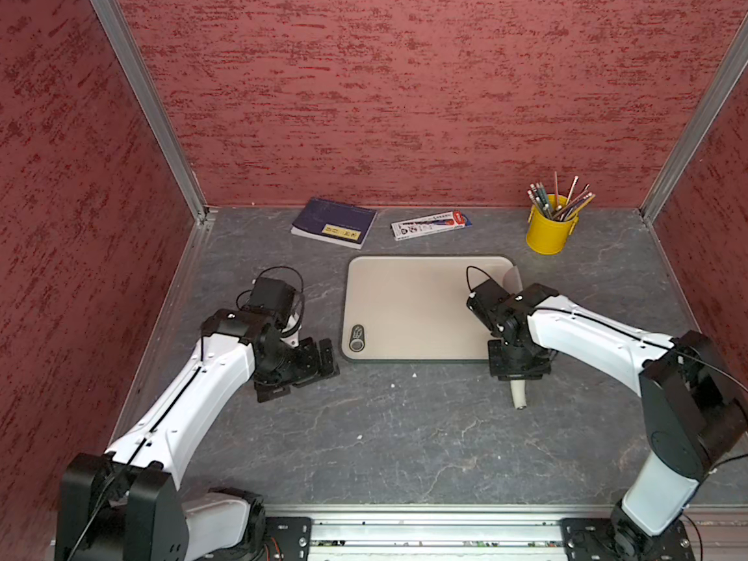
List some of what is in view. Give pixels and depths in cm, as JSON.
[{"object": "coloured pencils bunch", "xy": [557, 203], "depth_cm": 111.5}, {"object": "yellow metal cup", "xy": [542, 235], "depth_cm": 112.1}, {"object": "dark blue notebook", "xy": [336, 223], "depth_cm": 118.5}, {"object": "white red pen package", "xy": [402, 229], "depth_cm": 117.4}]
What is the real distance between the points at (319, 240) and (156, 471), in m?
0.78
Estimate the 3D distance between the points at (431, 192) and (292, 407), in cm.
62.9
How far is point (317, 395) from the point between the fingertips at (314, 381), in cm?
10.2
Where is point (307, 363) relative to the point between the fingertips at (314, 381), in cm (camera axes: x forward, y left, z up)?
-8.8, -0.7, 5.3
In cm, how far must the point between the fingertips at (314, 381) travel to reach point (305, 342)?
10.9
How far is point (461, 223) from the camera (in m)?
1.19
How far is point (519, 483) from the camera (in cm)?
81.8
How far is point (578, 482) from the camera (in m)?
0.82
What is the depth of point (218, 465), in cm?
83.5
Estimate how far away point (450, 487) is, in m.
0.82
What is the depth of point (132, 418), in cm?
91.8
